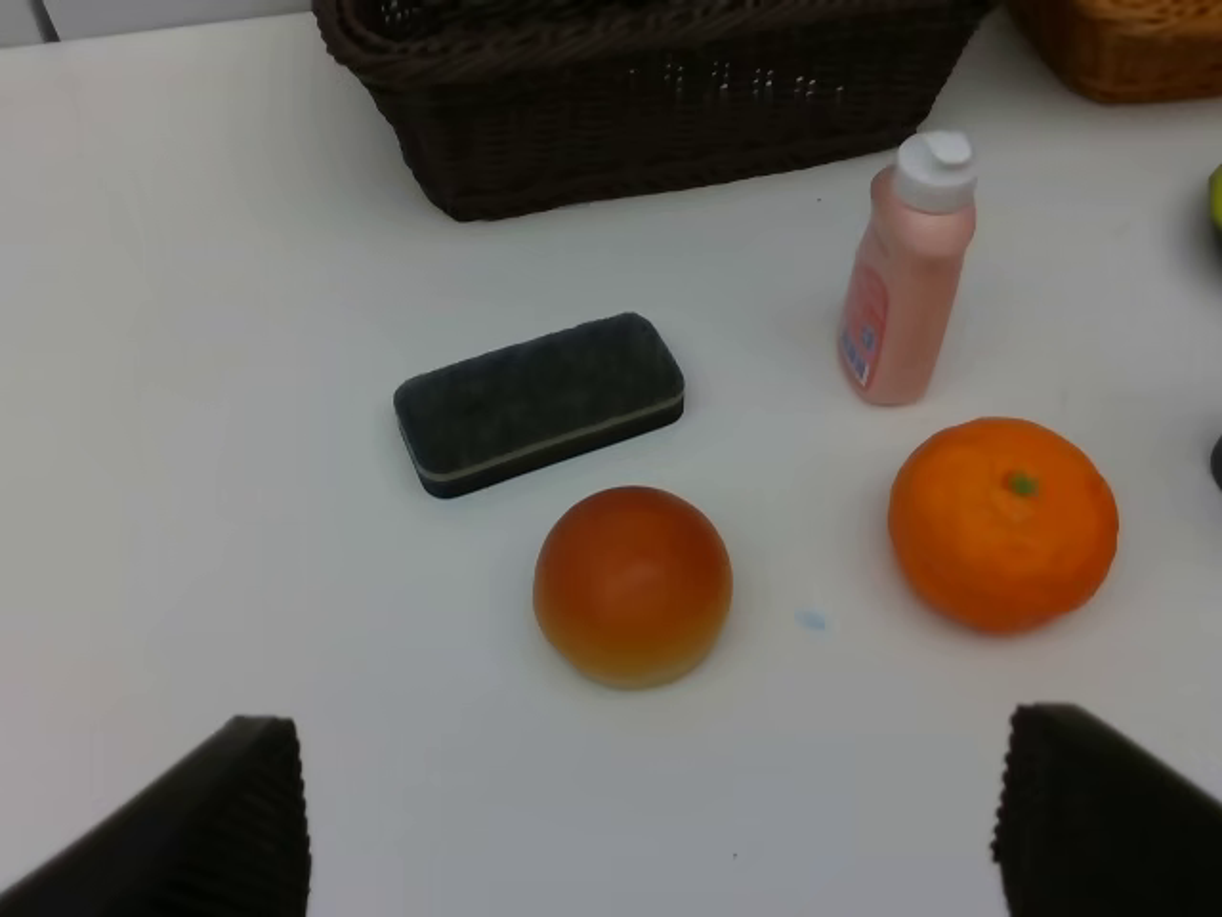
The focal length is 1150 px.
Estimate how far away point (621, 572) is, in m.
0.339
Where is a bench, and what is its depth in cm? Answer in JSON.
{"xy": [193, 287], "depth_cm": 47.9}
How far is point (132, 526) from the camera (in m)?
0.402
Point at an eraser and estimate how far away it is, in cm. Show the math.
Position in the image: (539, 402)
Opposite edges: (407, 446), (673, 358)
Size in pixels = √((673 − 407)² + (446 − 358)²) = 280 px
Actual size ≈ 10.4 cm
Distance = focal length × actual size / size in pixels = 1150 × 10.4 / 280 = 42.7 cm
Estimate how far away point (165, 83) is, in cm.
57.0
